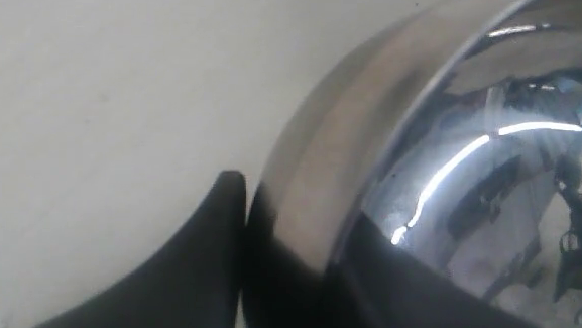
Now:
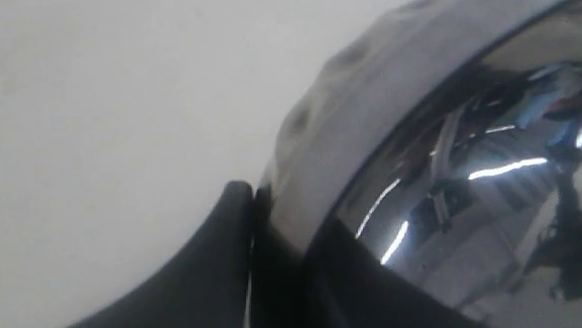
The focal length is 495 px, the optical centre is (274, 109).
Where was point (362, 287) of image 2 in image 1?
on the gripper
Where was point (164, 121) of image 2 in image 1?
out of view
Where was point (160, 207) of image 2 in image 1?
out of view
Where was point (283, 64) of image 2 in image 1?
out of view
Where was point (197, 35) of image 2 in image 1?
out of view
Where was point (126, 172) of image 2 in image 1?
out of view
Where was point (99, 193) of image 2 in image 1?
out of view
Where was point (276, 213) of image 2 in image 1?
on the gripper
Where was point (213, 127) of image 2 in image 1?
out of view
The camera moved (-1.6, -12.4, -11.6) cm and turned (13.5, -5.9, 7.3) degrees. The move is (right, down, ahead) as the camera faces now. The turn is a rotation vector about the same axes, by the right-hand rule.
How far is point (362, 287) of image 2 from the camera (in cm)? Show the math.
In image 1: it moves with the camera, so can't triangulate
Depth by eye: about 7.0 cm
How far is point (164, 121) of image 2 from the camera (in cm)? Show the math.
In image 1: out of view, so can't triangulate
Depth by eye: about 31.4 cm
